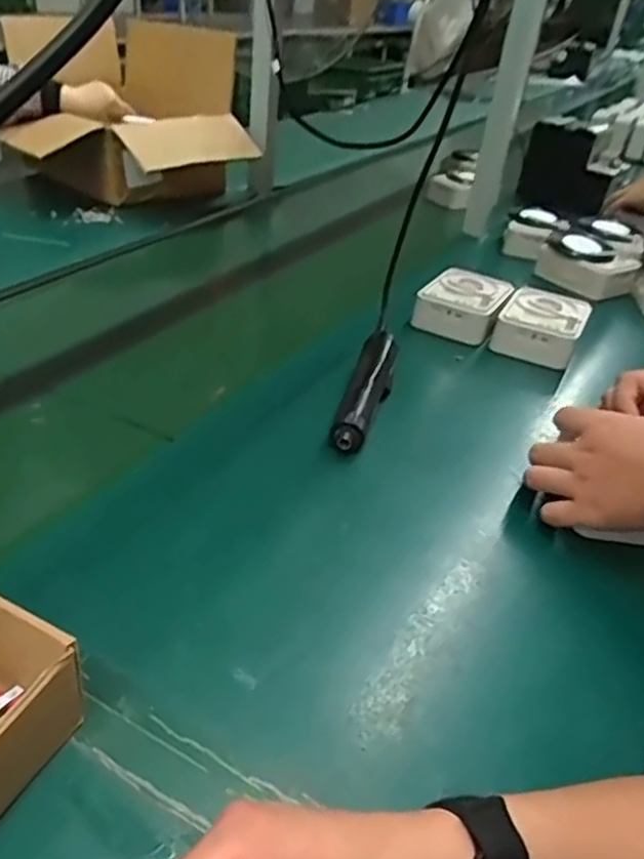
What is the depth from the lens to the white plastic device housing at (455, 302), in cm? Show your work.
Edges: (416, 293), (496, 318)
True size across the view ≈ 11.1 cm
Size in pixels = √((496 - 416)² + (318 - 293)²) = 84 px
Focal length ≈ 680 px
Distance from the camera = focal length × true size / size in pixels = 680 × 11.1 / 84 = 89.9 cm
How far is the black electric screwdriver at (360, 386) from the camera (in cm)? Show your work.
Edges: (391, 334), (341, 455)
True size across the view ≈ 13.7 cm
Size in pixels = √((391 - 341)² + (455 - 334)²) = 131 px
Distance from the camera = focal length × true size / size in pixels = 680 × 13.7 / 131 = 71.1 cm
